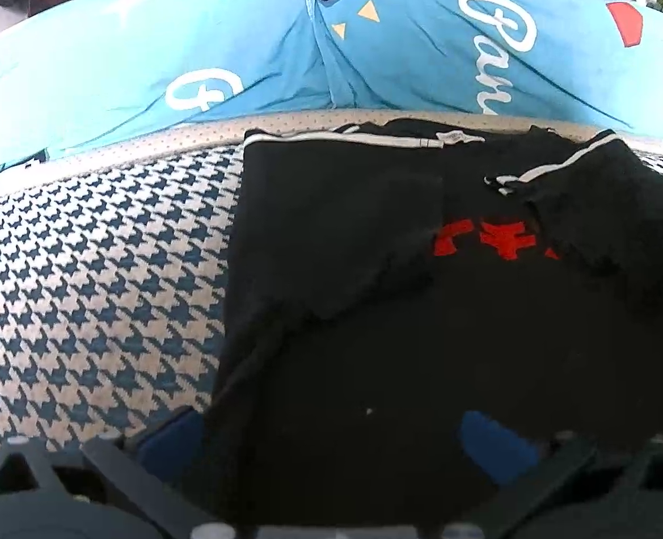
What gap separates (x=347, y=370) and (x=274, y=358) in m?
0.035

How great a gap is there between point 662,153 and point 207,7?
50.7 centimetres

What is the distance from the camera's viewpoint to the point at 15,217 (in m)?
0.316

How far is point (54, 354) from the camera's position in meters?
0.214

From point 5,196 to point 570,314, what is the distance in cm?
51.1

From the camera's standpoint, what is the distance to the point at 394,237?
242 mm

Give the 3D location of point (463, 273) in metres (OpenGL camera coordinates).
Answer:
(0.075, -0.001, -0.233)

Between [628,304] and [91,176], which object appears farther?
[91,176]

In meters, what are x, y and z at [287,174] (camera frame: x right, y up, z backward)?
(-0.031, 0.067, -0.291)

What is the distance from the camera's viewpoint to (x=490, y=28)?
13.49 inches

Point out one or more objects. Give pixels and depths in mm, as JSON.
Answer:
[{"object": "houndstooth cushion", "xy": [45, 306], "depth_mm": 240}, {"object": "black shirt", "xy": [527, 329], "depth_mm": 207}]

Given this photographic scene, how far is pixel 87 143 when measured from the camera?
0.378m

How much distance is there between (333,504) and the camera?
15.1 centimetres

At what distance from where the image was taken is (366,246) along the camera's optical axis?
24.3 cm

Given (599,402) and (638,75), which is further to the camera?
(638,75)

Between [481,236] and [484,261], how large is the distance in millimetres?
21

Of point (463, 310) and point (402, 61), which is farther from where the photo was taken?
point (402, 61)

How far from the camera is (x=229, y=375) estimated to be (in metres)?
0.183
